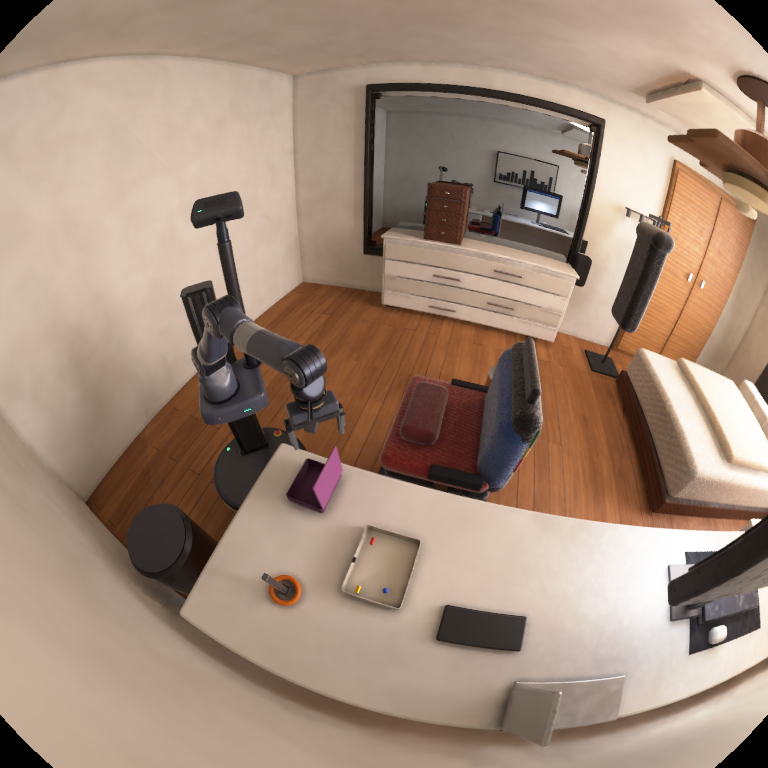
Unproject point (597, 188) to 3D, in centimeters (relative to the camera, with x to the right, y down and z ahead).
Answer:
(216.6, -198.3, 211.0)

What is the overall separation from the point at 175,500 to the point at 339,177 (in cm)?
351.5

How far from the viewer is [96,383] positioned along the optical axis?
1482 millimetres

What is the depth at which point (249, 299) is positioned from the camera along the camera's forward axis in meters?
3.041

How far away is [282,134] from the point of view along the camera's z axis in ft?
8.186

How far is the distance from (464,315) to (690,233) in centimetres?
294.4

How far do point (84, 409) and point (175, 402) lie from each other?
2.887ft

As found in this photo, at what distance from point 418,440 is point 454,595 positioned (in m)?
0.668

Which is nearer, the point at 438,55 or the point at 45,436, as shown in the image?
the point at 45,436

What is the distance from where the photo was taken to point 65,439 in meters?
1.244

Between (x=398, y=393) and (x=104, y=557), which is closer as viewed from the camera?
(x=104, y=557)

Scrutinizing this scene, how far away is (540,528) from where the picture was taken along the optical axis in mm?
837

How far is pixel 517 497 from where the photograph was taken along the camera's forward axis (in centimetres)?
173.7

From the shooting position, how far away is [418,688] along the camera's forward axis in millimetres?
494

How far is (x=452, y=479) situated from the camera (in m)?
1.155

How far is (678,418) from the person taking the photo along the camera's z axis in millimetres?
1506

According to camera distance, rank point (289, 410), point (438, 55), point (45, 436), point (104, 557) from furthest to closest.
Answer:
point (438, 55) → point (45, 436) → point (104, 557) → point (289, 410)

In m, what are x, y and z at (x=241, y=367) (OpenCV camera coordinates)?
(-0.617, -0.071, 1.224)

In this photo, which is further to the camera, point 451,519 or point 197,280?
point 197,280

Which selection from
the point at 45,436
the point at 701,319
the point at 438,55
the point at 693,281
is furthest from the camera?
the point at 701,319

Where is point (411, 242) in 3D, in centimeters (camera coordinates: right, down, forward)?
(27.5, -141.5, 282.5)

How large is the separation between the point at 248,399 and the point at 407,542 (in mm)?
763

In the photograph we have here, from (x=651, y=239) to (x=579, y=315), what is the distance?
4.651 feet
